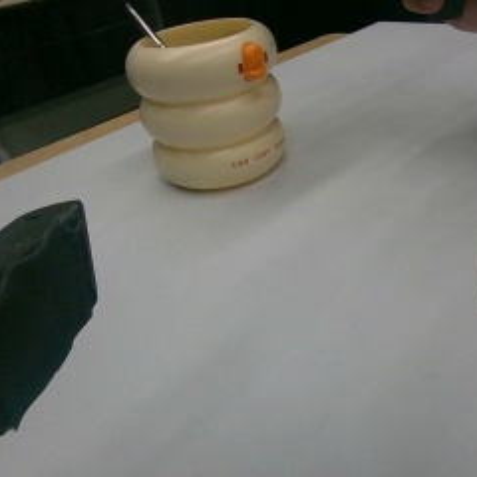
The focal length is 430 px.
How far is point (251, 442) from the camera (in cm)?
15.6
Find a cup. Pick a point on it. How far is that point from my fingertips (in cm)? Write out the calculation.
Where the fingertips would meet: pixel (297, 263), depth: about 11.2 cm
Cup: pixel (203, 84), depth: about 26.0 cm
Forward = object depth - fingertip depth = 26.0 - 11.2 = 14.8 cm
Right of the fingertips: about -4.3 cm
Down from the fingertips: about -9.9 cm
Straight-line distance = sqrt(forward^2 + right^2 + down^2) = sqrt(14.8^2 + (-4.3)^2 + (-9.9)^2) = 18.3 cm
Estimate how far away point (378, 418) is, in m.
0.157
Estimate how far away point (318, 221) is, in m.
0.264
